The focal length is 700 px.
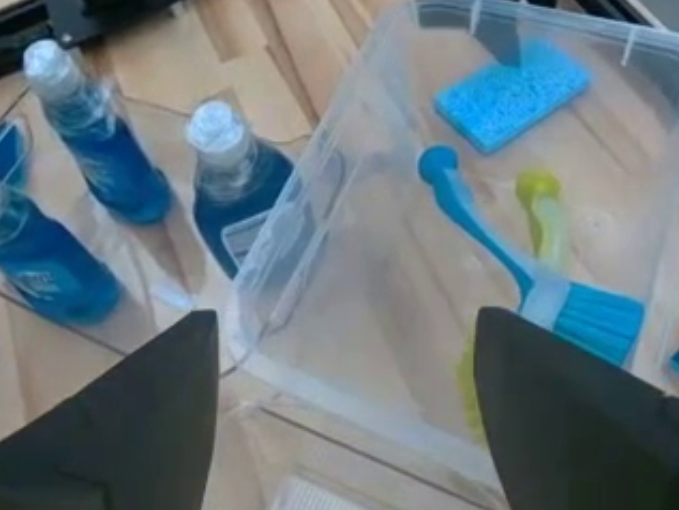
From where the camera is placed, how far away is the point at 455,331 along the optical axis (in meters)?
0.47

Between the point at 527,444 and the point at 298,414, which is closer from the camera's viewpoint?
the point at 527,444

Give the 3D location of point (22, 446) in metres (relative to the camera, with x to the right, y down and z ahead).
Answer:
(-0.029, 0.018, 0.062)

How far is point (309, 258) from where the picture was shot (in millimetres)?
392

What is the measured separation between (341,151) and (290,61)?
241 millimetres

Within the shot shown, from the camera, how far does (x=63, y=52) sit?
41.0 centimetres

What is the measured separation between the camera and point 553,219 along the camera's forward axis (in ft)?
1.50

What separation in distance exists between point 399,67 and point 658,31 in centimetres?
14.3

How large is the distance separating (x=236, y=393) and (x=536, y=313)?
237 mm

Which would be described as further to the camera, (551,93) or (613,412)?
(551,93)

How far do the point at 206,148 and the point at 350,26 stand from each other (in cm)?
29.7

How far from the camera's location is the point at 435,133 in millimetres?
546

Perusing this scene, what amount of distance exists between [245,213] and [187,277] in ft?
0.42

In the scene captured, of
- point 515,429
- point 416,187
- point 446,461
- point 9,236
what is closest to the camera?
point 515,429

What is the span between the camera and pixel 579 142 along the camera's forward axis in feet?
1.73

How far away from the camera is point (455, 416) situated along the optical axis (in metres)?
0.45

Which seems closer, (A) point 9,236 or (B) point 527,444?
(B) point 527,444

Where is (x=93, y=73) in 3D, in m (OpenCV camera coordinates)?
(-0.231, -0.170, 0.628)

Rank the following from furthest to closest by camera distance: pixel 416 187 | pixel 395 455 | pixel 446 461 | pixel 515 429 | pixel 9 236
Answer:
pixel 416 187
pixel 395 455
pixel 9 236
pixel 446 461
pixel 515 429

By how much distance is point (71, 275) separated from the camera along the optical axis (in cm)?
45.4

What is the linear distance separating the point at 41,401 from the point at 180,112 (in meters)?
0.26

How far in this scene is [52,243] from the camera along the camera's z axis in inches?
16.91

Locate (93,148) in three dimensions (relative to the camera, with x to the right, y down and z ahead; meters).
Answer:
(-0.168, -0.072, 0.459)
